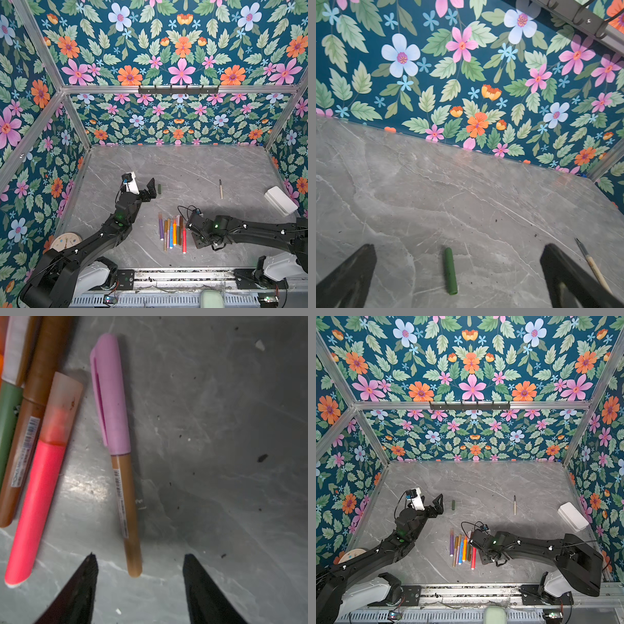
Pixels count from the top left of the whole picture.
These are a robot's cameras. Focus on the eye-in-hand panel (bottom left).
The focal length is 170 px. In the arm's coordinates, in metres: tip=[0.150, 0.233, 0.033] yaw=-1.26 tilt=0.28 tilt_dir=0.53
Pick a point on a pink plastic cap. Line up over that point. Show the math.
Pink plastic cap: at (115, 403)
Where the gripper would land: (138, 542)
Error right in the image ≈ -0.012 m
Error up in the image ≈ 0.081 m
Image right, in the arm's axes = (cos(yaw), sin(yaw)) = (cos(-1.26), sin(-1.26)) = (0.306, -0.952)
Image up, in the arm's axes = (-sin(yaw), cos(yaw)) = (0.952, 0.306)
Move = error right × image right + error up × image up = -0.012 × (0.306, -0.952) + 0.081 × (0.952, 0.306) = (0.073, 0.036) m
New position = tip + move = (0.150, 0.233) + (0.073, 0.036) = (0.223, 0.269) m
Length of the move = √(0.073² + 0.036²) = 0.081 m
Lined up already (within 0.02 m)? 0.081 ≥ 0.02, so no
